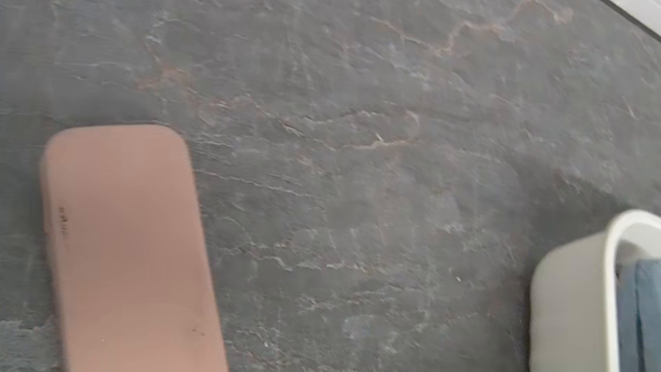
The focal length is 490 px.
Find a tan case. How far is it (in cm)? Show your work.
Pixel: (139, 321)
Edge pixels: (60, 331), (216, 309)
Apparent size = √((216 − 60)² + (331 − 309)²) = 158 px
True size ≈ 6.8 cm
Depth = focal length × true size / apparent size = 490 × 6.8 / 158 = 21.1 cm
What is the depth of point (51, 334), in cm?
23.3
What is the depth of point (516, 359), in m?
0.34
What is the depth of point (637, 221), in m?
0.32
